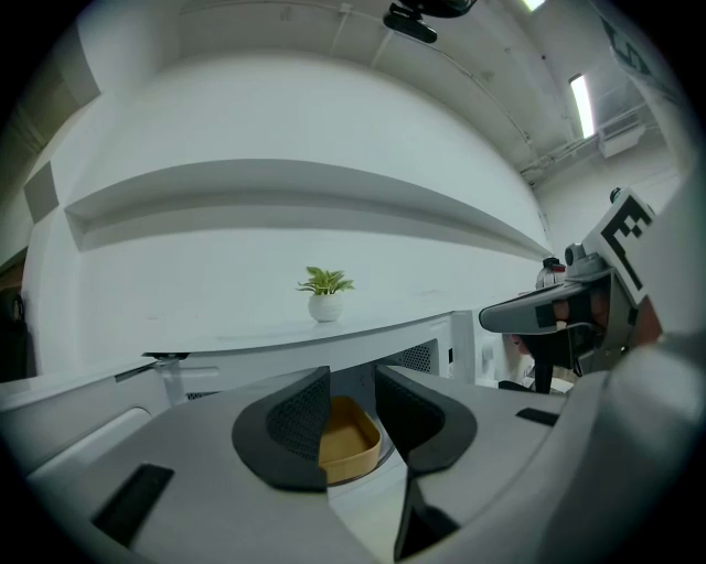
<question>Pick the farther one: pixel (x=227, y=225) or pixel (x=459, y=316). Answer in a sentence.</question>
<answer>I think pixel (x=227, y=225).</answer>
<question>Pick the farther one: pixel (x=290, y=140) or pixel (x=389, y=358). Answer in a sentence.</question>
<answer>I think pixel (x=290, y=140).</answer>
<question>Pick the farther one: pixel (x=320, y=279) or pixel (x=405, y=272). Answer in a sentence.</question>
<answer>I think pixel (x=405, y=272).</answer>
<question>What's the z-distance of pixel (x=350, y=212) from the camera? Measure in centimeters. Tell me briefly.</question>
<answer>64.2 centimeters, roughly.</answer>
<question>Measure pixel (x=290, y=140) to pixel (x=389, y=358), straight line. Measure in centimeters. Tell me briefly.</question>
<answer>Approximately 68.8 centimeters.</answer>
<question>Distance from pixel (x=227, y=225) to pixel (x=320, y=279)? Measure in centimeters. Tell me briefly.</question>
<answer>Around 45.9 centimeters, point to point.</answer>
